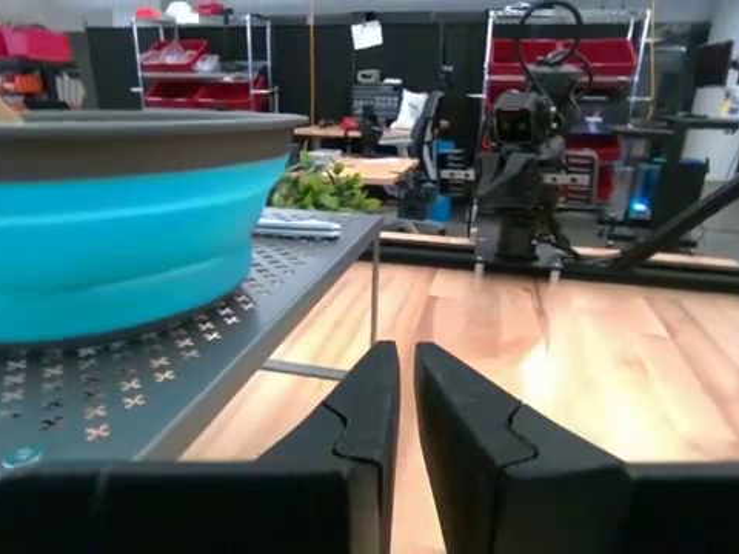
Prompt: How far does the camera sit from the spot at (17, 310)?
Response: Roughly 6in.

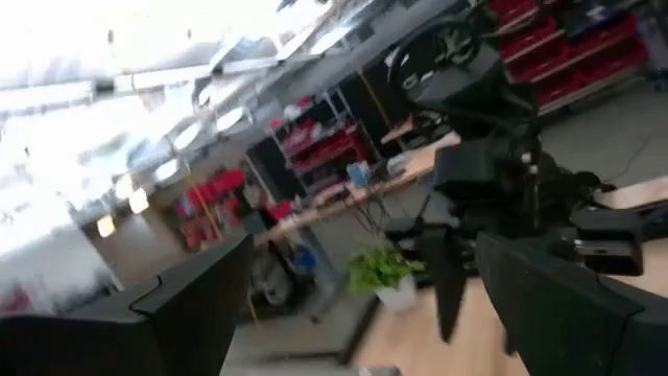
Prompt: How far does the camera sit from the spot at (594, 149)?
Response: Roughly 104in.

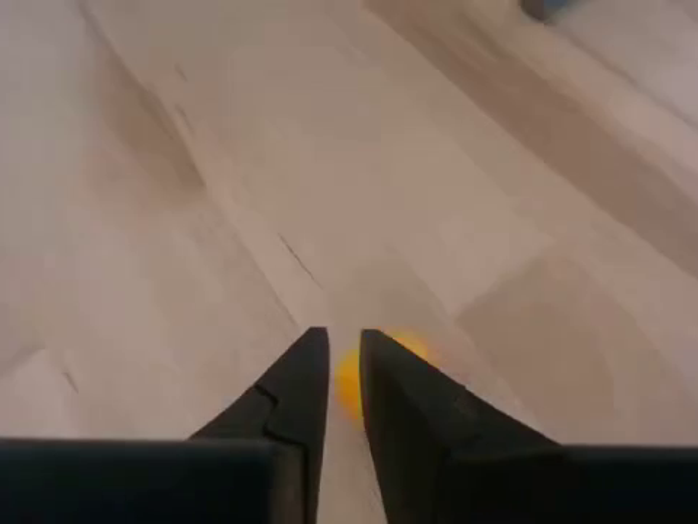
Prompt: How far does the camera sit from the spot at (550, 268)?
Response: Roughly 7in.

